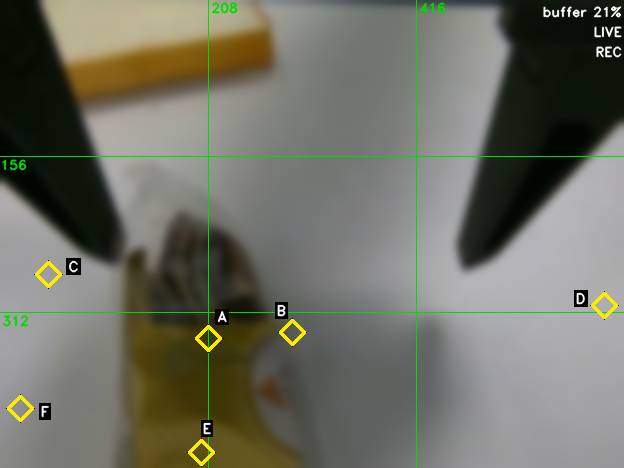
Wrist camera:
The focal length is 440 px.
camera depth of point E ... 99 mm
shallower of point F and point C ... point F
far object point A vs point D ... point D
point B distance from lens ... 145 mm
